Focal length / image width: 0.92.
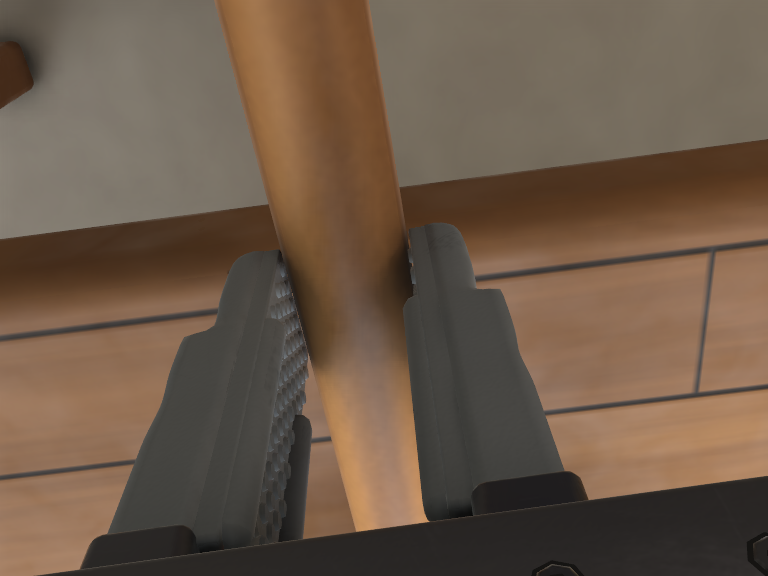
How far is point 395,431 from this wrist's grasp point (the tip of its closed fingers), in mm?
32

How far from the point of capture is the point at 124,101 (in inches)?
35.94

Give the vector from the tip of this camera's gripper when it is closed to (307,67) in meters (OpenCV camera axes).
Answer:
(-0.006, -0.037, -0.037)

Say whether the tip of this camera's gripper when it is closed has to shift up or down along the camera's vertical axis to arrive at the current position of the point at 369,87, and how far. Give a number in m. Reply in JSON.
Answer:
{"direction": "up", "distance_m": 0.036}

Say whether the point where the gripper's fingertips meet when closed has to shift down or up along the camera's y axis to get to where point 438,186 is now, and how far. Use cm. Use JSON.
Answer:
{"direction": "up", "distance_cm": 3.7}

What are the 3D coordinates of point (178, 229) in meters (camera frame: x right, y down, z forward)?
(-0.071, -0.020, 0.247)

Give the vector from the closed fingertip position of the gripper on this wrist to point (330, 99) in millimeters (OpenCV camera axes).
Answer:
(-3, -33, -34)

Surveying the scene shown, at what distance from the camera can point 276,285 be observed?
0.136 meters

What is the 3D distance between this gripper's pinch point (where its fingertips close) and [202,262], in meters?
0.095

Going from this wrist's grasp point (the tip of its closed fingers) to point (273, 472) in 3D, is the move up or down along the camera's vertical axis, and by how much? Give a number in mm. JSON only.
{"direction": "down", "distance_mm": 27}

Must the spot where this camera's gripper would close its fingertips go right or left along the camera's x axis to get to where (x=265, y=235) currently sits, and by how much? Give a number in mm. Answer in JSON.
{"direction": "left", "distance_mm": 33}

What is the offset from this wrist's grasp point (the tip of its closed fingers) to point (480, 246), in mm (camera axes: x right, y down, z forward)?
(37, -15, 74)

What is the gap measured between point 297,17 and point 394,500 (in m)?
0.109

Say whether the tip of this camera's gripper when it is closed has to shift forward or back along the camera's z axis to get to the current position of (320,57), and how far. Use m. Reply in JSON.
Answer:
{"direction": "back", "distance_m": 0.037}

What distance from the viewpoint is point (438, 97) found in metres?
0.924

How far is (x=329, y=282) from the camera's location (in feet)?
0.450

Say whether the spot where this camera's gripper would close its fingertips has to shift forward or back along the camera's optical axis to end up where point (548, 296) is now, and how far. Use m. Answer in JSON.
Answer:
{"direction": "forward", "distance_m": 0.082}

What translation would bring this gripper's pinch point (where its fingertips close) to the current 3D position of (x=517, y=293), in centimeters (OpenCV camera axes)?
(5.0, 0.0, 8.1)

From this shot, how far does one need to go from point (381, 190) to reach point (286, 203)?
0.018 m
